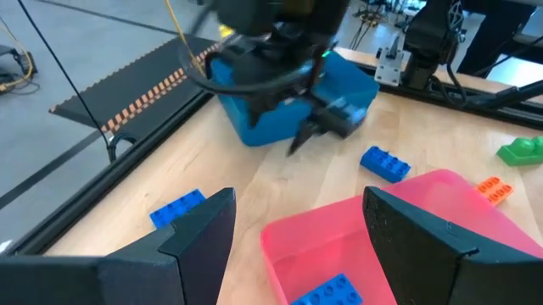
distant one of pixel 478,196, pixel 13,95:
pixel 13,95
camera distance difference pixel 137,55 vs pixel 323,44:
216 cm
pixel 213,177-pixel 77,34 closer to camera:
pixel 213,177
